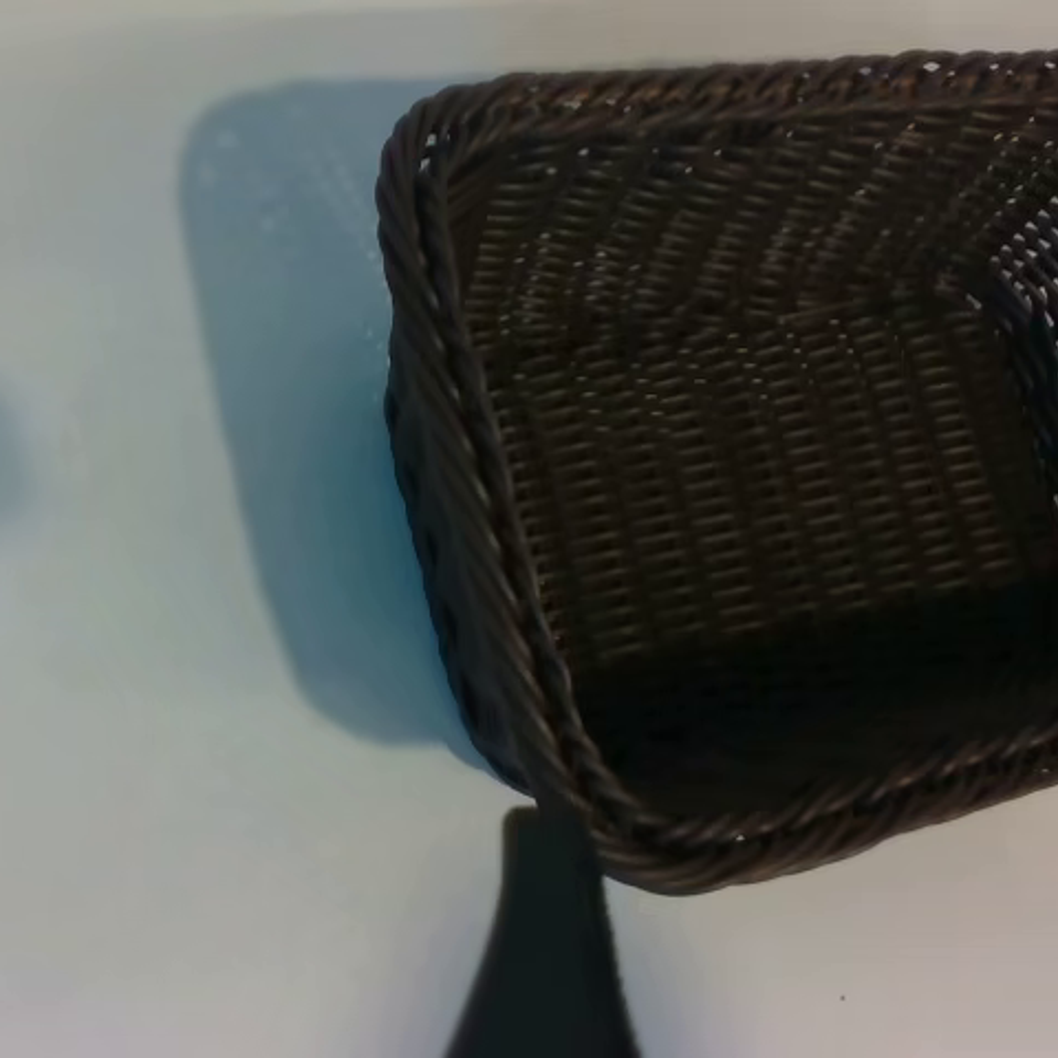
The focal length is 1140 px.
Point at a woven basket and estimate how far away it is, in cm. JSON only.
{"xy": [724, 406], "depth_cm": 41.1}
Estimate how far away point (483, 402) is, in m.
0.29
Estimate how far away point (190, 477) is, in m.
0.37
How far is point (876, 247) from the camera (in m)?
0.42
